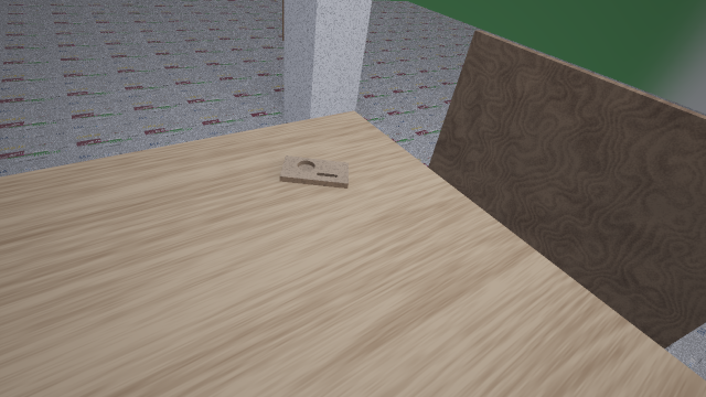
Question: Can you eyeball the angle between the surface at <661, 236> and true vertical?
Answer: 0°.

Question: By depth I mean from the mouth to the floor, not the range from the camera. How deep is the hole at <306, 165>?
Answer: 7 mm.

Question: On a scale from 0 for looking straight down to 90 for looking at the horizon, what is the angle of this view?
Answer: 50°.

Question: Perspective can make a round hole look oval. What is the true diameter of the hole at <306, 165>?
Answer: 27 mm.

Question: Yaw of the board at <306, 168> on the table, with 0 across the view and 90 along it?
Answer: 0°.

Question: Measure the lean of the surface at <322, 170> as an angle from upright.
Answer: 88°.

